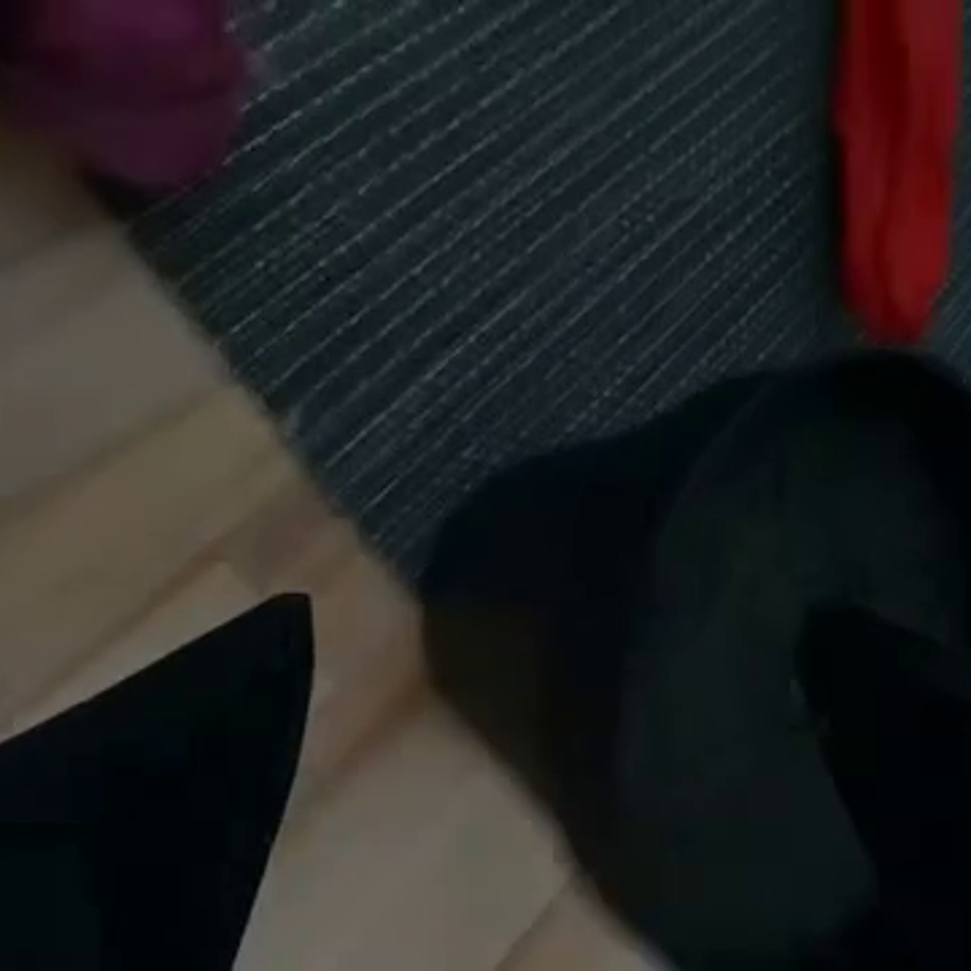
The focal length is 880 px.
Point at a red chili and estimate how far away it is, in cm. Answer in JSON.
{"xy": [896, 163], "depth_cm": 27.2}
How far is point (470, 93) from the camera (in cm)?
21.5
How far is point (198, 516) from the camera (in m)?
0.188
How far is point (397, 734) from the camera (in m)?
0.215
